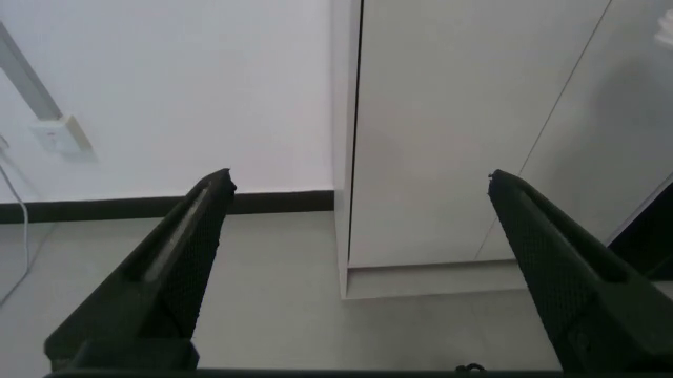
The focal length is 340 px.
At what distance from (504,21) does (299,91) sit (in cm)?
43.7

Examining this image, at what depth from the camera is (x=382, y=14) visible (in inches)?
13.88

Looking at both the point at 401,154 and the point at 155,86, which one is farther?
the point at 155,86

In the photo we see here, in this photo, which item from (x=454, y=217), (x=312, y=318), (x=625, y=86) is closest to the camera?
(x=625, y=86)

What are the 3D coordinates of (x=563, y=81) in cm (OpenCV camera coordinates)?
(29.4, -14.4, 42.7)

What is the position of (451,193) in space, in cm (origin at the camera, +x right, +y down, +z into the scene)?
(19.4, 0.0, 55.7)

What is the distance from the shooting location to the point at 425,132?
0.465 meters

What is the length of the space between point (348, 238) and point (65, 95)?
644mm

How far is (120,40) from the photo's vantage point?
0.628 metres

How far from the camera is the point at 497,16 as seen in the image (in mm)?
366

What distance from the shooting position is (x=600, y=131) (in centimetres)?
48.6

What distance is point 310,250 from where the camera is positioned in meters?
0.884

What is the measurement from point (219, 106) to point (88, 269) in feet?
1.726

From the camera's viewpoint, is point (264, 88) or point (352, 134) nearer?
point (352, 134)

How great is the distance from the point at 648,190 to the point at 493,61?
1.413 feet

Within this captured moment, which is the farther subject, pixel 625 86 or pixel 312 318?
pixel 312 318

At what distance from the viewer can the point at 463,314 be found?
2.584 ft

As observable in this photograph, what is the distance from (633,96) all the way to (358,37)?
0.390 metres

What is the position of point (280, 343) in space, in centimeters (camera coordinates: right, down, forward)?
(-11.5, 32.5, 73.1)

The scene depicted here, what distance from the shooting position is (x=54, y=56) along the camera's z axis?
63.7 cm

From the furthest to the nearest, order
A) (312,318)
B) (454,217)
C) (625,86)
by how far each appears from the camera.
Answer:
(312,318), (454,217), (625,86)

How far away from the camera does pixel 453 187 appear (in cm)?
54.5

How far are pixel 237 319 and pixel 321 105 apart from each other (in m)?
0.514
